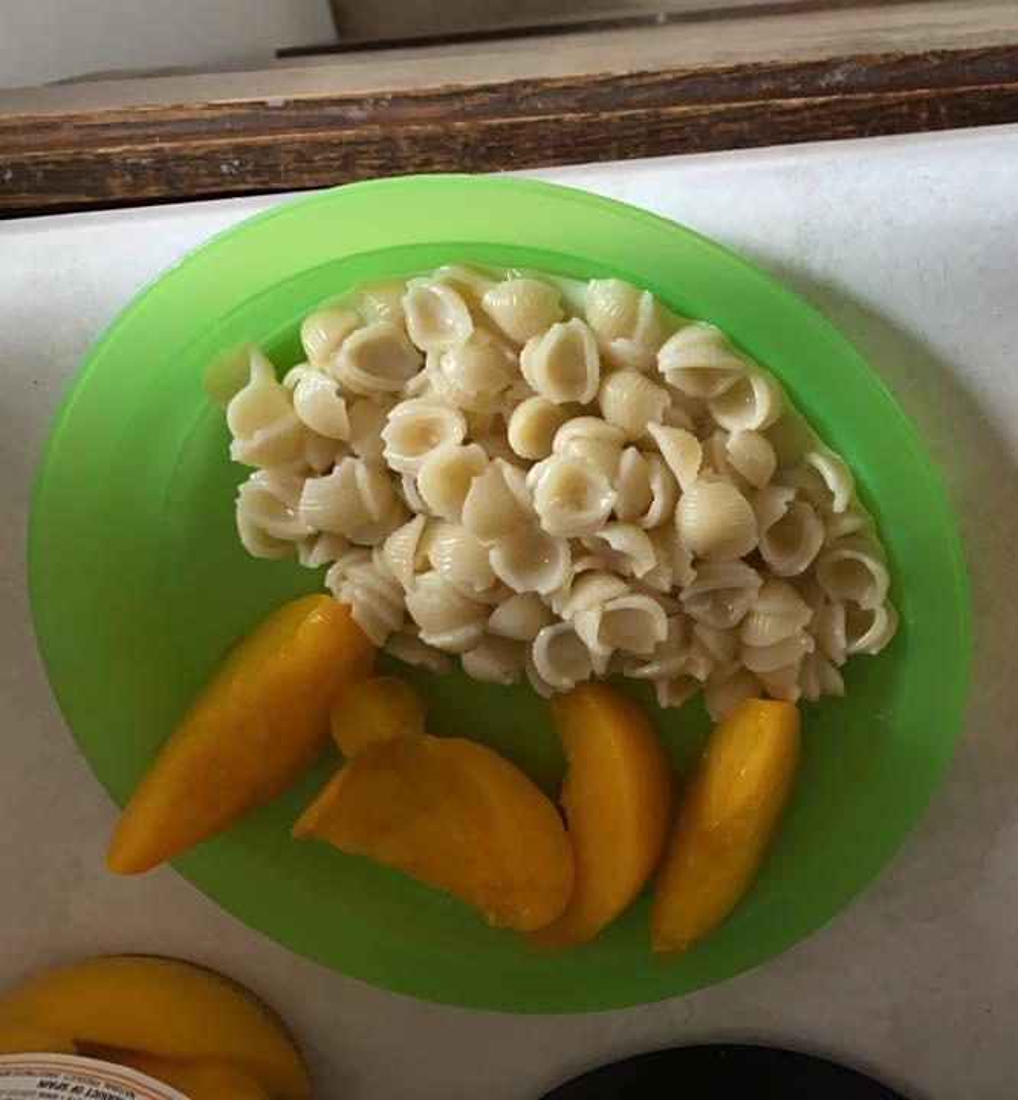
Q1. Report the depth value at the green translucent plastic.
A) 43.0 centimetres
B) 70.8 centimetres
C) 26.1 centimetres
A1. A)

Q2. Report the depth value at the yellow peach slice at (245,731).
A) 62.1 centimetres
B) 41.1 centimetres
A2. B)

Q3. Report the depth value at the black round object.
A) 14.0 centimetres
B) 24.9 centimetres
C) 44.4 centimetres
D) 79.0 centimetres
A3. C)

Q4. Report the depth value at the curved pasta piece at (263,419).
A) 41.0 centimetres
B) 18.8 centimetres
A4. A)

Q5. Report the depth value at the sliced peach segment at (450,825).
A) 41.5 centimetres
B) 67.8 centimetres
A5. A)

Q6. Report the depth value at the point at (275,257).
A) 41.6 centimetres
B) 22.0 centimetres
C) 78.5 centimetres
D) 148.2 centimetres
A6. A)

